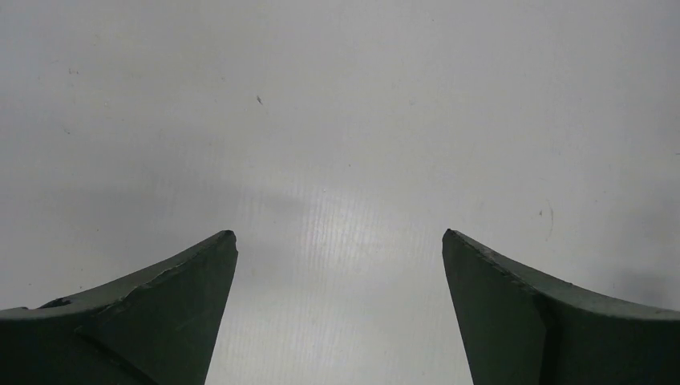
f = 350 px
[request] Which has more distance from the camera: pixel (58, 159) or pixel (625, 88)?
[reply] Pixel (625, 88) is more distant.
[request] How far is pixel (392, 91) from me, looking through this camera?
[reply] That's 0.305 m.
[request] What's the range from the camera to pixel (420, 79)?
[reply] The camera is 0.314 m from pixel (420, 79).
[request] Find the difference in distance from the camera, pixel (444, 330) versus pixel (301, 192).
[reply] Estimated 0.043 m.
[request] Straight-line distance, pixel (392, 91) to pixel (420, 79)?
[reply] Approximately 0.032 m.
[request] Checking: how far is pixel (444, 330) from pixel (663, 245)?
[reply] ~0.316 m
[request] Any idea how far pixel (58, 159) is from pixel (301, 192)?
[reply] Looks like 0.164 m.
